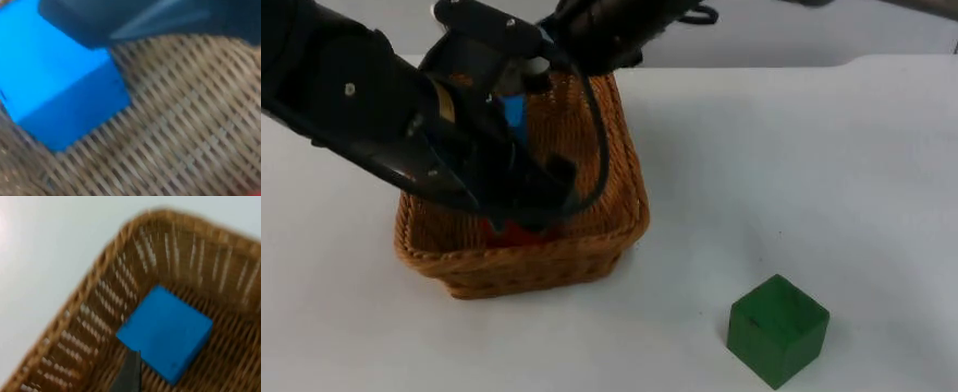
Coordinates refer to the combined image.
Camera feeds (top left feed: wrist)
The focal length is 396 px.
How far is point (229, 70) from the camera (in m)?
0.22
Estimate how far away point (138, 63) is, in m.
0.23
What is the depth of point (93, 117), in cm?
20.6
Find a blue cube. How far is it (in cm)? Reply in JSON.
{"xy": [45, 92], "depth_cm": 17.0}
